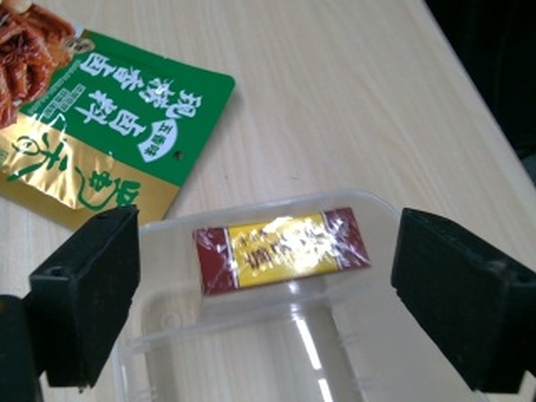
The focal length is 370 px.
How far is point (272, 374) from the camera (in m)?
0.222
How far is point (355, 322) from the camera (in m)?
0.234
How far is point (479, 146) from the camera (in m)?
0.321
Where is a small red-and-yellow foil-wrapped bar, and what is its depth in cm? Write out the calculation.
Pixel: (282, 250)
Edge pixels: (202, 263), (361, 237)
Size in pixels = √((361 - 202)² + (263 - 237)²) = 161 px
Physical size ≈ 5.6 cm
Distance = focal length · physical size / size in pixels = 370 · 5.6 / 161 = 12.9 cm
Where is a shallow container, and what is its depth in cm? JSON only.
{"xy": [381, 230], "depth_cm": 18.2}
